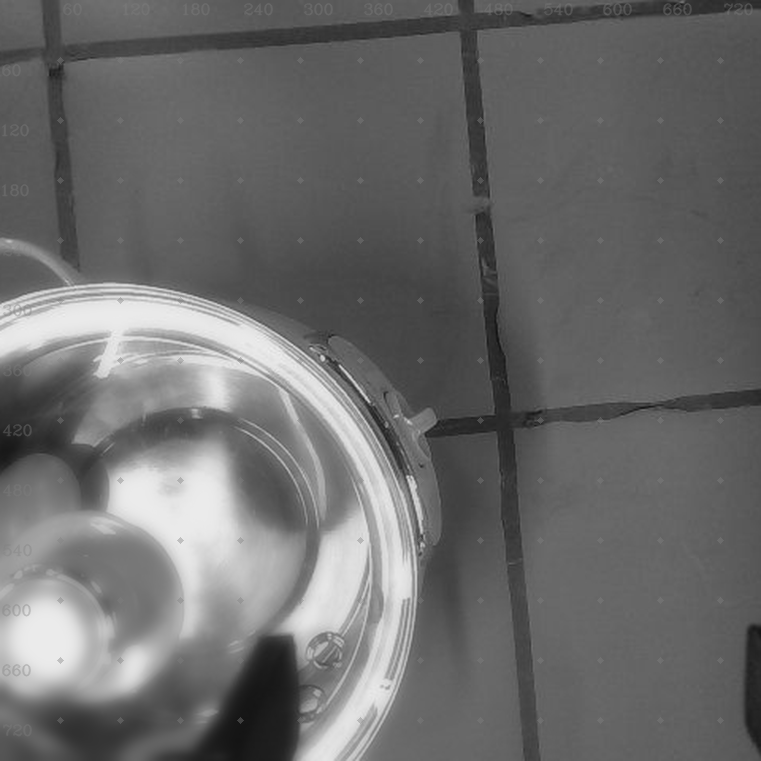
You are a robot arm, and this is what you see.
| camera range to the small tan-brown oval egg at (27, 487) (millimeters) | 352 |
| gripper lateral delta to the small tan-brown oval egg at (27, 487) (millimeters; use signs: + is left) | +220 |
